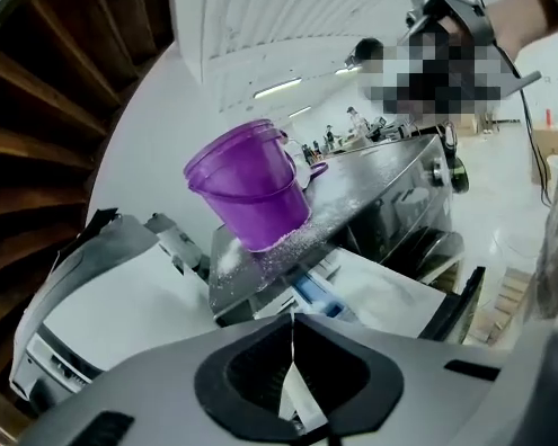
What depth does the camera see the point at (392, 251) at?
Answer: 9.5 inches or so.
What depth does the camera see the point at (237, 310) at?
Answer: 7.5 inches or so.
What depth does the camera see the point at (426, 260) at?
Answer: 9.2 inches or so.
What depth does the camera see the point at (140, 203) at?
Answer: 47.1 inches or so.
